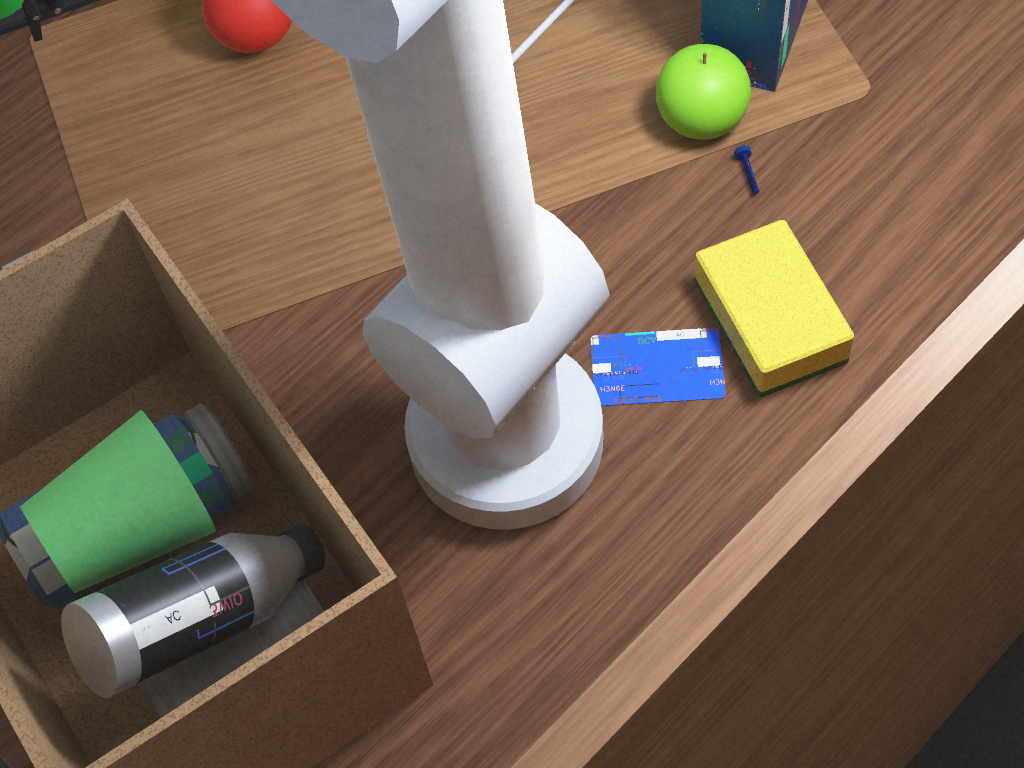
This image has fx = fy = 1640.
Operator: Looking at this photo, what's the depth of the bolt at (743,157)? Report lengths in centimetres.
Robot: 116.0 cm
Operator: Checking: how far is the card at (658,366) from pixel (208,395)? Report lengths in centimetres.
Robot: 30.2 cm
Operator: How far is the card at (658,366) from me, looking through this camera? Report lengths in centimetres.
Robot: 109.0 cm
Operator: Let me know the depth of the sponge at (773,308). Report lengths in centimetres.
Robot: 106.6 cm
